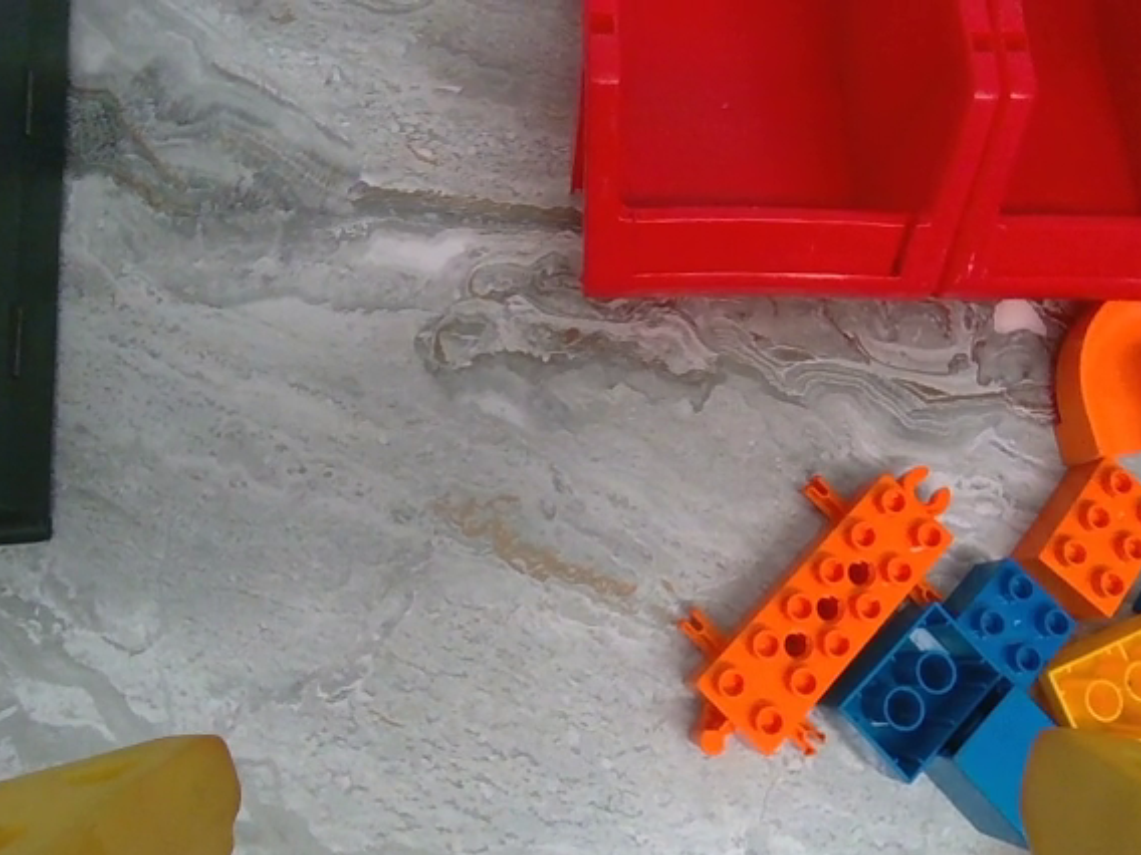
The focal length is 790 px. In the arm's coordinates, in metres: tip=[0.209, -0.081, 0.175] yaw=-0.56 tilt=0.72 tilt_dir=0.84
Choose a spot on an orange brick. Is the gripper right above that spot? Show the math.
Orange brick: at (1101, 522)
Going straight down, the gripper lands at: (552, 724)
Offset right in the image ≈ 0.184 m
Offset up in the image ≈ 0.064 m
Image right, in the arm's axes = (cos(yaw), sin(yaw)) = (cos(-0.56), sin(-0.56)) = (0.847, -0.531)
Image up, in the arm's axes = (-sin(yaw), cos(yaw)) = (0.531, 0.847)
Move = offset right · image right + offset up · image up = 0.184 · (0.847, -0.531) + 0.064 · (0.531, 0.847) = (0.190, -0.043) m
Target = tip + move = (0.209, -0.081) + (0.190, -0.043) = (0.399, -0.124) m
Length of the move = √(0.190² + (-0.043)²) = 0.195 m
Lined up (within 0.02 m)? 0.195 ≥ 0.02, so no
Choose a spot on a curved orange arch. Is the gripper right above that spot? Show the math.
Curved orange arch: at (1115, 356)
Going straight down, the gripper lands at: (552, 724)
Offset right in the image ≈ 0.203 m
Offset up in the image ≈ 0.127 m
Image right, in the arm's axes = (cos(yaw), sin(yaw)) = (cos(-0.56), sin(-0.56)) = (0.847, -0.531)
Image up, in the arm's axes = (-sin(yaw), cos(yaw)) = (0.531, 0.847)
Move = offset right · image right + offset up · image up = 0.203 · (0.847, -0.531) + 0.127 · (0.531, 0.847) = (0.239, 0.000) m
Target = tip + move = (0.209, -0.081) + (0.239, 0.000) = (0.448, -0.081) m
Length of the move = √(0.239² + 0.000²) = 0.239 m
Lined up (within 0.02 m)? 0.239 ≥ 0.02, so no
